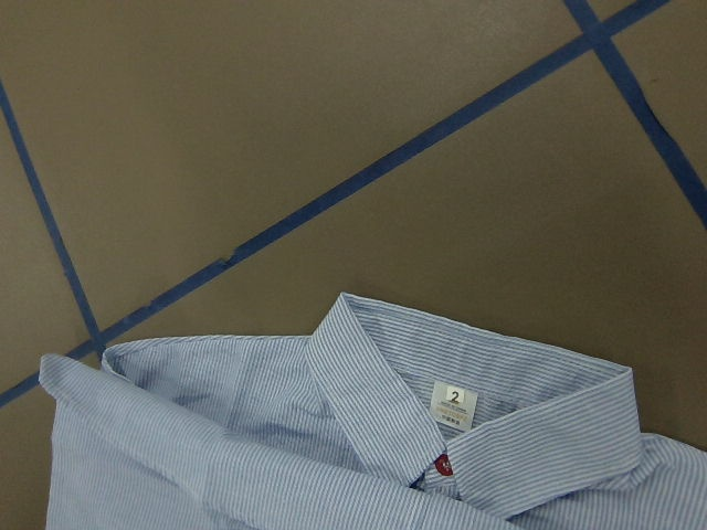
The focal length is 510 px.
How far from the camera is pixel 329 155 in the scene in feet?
1.062

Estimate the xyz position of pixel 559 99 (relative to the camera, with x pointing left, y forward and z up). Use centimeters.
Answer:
(-11.4, 28.3, 9.1)

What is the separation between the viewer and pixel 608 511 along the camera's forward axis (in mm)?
264

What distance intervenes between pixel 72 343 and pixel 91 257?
68 millimetres

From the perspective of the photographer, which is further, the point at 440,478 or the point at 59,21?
the point at 59,21

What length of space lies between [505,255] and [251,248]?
16.2 cm

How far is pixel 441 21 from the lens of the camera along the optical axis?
12.05 inches

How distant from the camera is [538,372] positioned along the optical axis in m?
0.277

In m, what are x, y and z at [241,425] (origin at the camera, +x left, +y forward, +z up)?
(0.074, 0.332, -0.105)

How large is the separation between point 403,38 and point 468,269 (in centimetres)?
14.8

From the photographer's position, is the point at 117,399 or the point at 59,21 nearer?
the point at 117,399

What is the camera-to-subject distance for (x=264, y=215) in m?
0.338

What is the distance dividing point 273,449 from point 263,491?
0.077 ft

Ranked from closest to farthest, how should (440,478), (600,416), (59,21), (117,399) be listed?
1. (600,416)
2. (440,478)
3. (117,399)
4. (59,21)

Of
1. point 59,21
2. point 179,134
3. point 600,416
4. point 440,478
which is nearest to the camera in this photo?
point 600,416

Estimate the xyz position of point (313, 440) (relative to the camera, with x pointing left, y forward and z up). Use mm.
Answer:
(26, 316, -110)

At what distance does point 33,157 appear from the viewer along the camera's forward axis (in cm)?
40.9

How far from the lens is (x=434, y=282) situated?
0.301 m

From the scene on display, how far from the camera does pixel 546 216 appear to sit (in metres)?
0.284

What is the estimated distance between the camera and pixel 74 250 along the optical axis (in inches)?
15.33

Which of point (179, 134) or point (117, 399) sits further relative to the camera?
point (179, 134)

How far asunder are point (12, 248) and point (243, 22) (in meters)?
0.260

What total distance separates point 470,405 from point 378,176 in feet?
0.475
